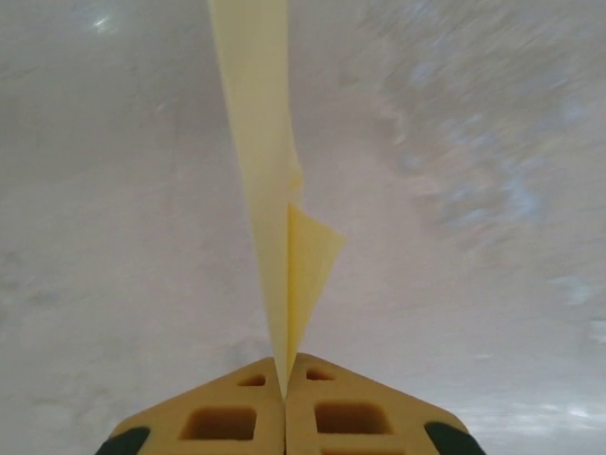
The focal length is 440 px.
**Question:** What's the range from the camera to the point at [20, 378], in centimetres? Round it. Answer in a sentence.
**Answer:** From where the picture was taken, the point at [20, 378] is about 26 cm away.

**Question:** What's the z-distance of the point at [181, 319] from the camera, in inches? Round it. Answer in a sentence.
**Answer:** The distance from the camera to the point at [181, 319] is 9 in.

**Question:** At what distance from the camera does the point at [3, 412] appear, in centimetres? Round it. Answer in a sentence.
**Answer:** In this image, the depth of the point at [3, 412] is roughly 27 cm.

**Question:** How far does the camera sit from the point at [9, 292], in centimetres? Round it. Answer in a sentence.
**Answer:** The range from the camera to the point at [9, 292] is 26 cm.

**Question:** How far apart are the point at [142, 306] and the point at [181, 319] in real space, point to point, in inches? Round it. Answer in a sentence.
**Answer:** As the crow flies, the point at [142, 306] to the point at [181, 319] is 1 in.

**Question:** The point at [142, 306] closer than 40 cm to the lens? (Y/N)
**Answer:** Y

